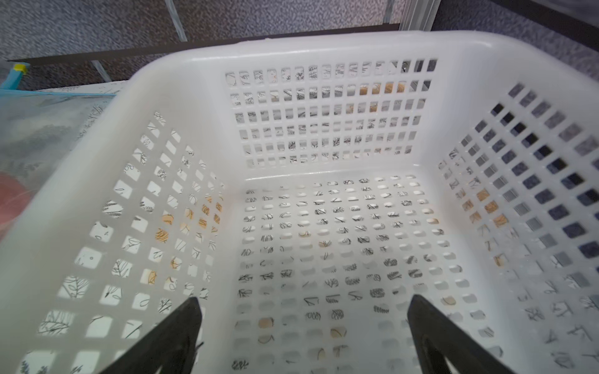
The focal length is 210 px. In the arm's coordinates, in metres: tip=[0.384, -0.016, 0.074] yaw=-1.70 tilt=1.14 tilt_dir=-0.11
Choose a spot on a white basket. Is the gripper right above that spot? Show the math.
White basket: pixel (323, 45)
Where the gripper would land: (306, 328)
Gap right in the picture ≈ 0.016 m
Gap up in the picture ≈ 0.169 m
Picture right, in the arm's axes = (cos(yaw), sin(yaw)) = (cos(-1.70), sin(-1.70)) = (-0.129, -0.992)
Picture up, in the arm's axes = (-sin(yaw), cos(yaw)) = (0.992, -0.129)
Move = gap right × picture right + gap up × picture up = 0.016 × (-0.129, -0.992) + 0.169 × (0.992, -0.129) = (0.166, -0.038) m
Goal = tip + move = (0.384, -0.016) + (0.166, -0.038) = (0.550, -0.054) m
Distance to move = √(0.166² + (-0.038)²) = 0.170 m
Lined up (within 0.02 m)? 0.170 ≥ 0.02, so no
